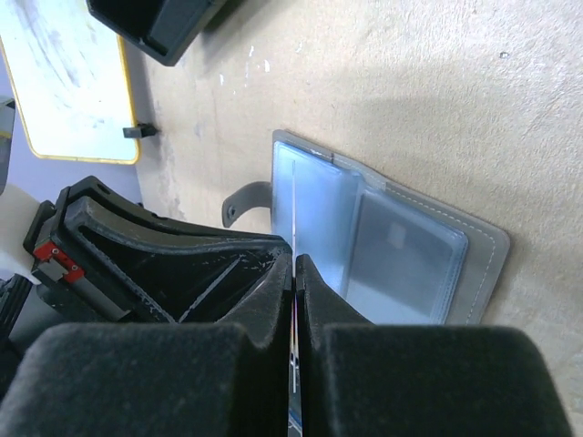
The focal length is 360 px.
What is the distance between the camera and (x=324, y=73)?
192mm

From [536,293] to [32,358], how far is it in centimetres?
14.9

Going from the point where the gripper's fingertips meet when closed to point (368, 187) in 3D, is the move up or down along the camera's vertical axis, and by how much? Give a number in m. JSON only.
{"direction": "up", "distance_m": 0.034}

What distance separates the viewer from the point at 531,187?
0.12m

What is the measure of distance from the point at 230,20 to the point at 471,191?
214mm

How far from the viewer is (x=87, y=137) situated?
495 millimetres

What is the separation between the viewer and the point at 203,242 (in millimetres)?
194

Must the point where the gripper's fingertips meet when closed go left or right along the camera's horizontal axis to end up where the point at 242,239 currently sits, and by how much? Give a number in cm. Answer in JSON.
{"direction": "left", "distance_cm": 3.1}

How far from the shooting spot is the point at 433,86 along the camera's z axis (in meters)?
0.14

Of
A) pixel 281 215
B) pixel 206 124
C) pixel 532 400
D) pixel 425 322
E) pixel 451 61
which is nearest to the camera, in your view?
pixel 532 400

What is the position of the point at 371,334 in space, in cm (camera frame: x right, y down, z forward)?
(0.7, 1.1, 3.4)

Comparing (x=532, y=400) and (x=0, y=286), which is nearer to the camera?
(x=532, y=400)

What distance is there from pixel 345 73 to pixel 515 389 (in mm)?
175

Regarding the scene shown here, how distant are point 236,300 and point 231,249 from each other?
0.116 ft

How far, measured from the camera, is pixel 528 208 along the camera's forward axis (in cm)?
12.5

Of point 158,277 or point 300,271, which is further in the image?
point 158,277

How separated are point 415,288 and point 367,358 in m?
0.14

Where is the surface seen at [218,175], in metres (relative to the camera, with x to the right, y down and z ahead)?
(-0.077, -0.047, 0.346)

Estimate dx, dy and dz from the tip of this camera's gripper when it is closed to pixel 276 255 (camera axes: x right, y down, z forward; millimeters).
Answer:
(-12, 4, 72)

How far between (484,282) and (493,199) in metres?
0.03

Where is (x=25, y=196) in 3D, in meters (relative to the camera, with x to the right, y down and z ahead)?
(-0.135, -0.014, 0.175)

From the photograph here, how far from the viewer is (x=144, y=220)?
0.627 ft

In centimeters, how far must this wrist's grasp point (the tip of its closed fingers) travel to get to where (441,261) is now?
6.2

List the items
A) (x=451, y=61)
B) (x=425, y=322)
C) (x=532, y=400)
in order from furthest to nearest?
(x=425, y=322) > (x=451, y=61) > (x=532, y=400)

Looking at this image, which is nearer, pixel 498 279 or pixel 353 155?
pixel 498 279

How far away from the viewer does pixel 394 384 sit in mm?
31

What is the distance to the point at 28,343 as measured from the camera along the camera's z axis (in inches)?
6.30
